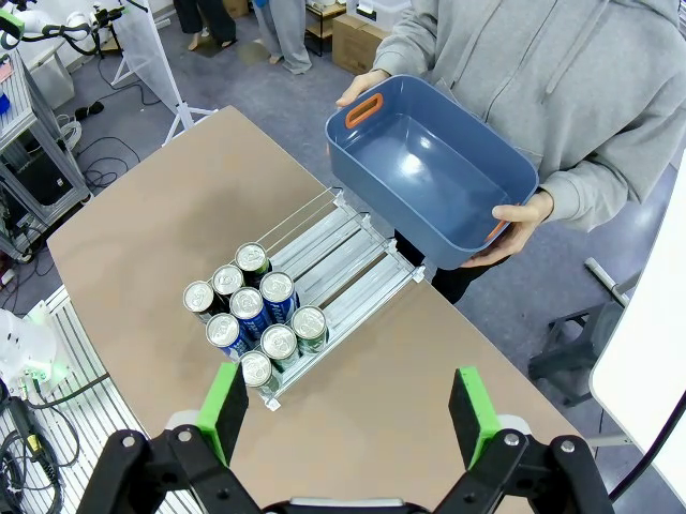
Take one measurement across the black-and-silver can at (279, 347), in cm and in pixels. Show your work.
Actual span ≈ 4.7 cm
Opposite edges: (269, 356), (294, 335)
Span in pixels = √((294 − 269)² + (356 − 335)²) = 33 px
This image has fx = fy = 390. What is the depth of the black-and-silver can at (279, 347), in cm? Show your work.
Depth = focal length × actual span / span in pixels = 390 × 4.7 / 33 = 55.5 cm
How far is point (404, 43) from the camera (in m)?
0.605
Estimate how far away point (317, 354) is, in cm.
67.0
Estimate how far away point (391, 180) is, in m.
0.593
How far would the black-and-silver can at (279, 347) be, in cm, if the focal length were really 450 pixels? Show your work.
Depth = focal length × actual span / span in pixels = 450 × 4.7 / 33 = 64.1 cm
